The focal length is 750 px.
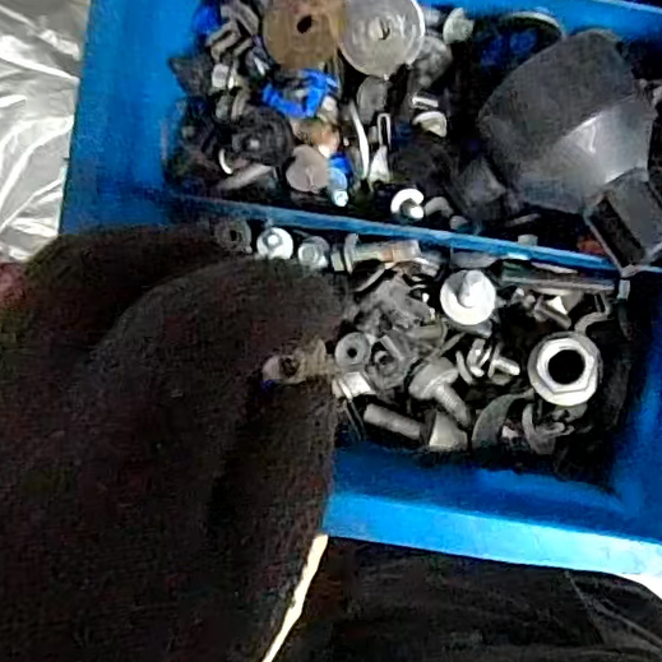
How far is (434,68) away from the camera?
26.2cm

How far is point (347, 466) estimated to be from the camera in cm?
27.1

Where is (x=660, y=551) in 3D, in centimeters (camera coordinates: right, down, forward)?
(10.1, 6.6, 21.8)

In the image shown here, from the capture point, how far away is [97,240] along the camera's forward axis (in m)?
0.172

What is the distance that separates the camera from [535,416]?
26.9 cm

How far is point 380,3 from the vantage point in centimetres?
25.1

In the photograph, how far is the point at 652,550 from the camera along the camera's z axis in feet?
0.719

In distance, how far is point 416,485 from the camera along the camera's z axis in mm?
272

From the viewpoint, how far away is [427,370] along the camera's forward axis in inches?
10.91

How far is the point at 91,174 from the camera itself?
228mm

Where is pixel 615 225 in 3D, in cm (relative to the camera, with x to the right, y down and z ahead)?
(8.8, -3.3, 22.1)

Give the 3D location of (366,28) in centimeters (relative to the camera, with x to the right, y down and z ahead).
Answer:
(1.4, -10.3, 25.6)
